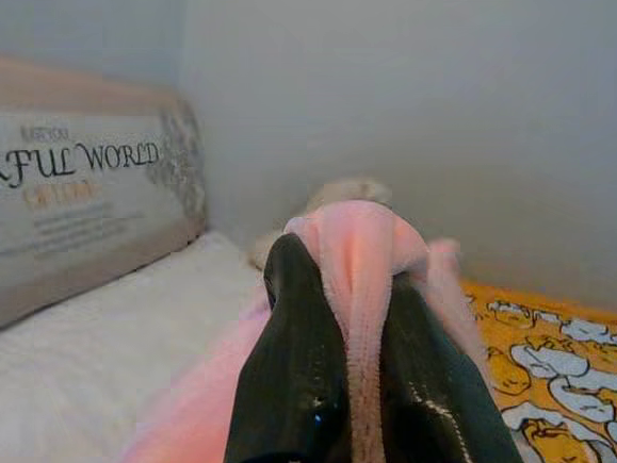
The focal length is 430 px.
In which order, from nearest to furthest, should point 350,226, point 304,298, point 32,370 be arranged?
point 304,298, point 350,226, point 32,370

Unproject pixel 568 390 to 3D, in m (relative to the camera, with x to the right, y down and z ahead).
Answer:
(0.519, 0.317, 0.862)

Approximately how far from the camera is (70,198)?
905 millimetres

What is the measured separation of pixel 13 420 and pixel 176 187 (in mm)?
799

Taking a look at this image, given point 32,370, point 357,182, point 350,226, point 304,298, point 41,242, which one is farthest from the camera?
point 357,182

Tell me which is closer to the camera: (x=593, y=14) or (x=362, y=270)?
(x=362, y=270)

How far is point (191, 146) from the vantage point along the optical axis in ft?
4.369

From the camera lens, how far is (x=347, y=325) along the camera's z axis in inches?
2.66

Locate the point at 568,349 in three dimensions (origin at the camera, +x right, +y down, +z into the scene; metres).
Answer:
(0.618, 0.281, 1.026)

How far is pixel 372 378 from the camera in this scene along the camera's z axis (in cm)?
6.3

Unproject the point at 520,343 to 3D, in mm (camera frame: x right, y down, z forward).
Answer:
(491, 260, 1001)

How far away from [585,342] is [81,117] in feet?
4.276

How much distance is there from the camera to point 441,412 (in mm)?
55

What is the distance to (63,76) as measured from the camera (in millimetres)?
930

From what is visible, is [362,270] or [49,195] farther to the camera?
[49,195]

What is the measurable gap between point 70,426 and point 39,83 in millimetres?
679

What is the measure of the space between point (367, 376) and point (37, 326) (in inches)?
35.44

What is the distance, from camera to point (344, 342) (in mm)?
66

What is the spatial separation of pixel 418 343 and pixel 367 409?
0.47 inches

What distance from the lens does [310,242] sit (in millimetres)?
87

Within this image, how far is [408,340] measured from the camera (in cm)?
6.3

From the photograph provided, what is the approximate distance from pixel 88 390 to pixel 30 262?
0.312 m

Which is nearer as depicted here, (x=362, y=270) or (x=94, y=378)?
(x=362, y=270)
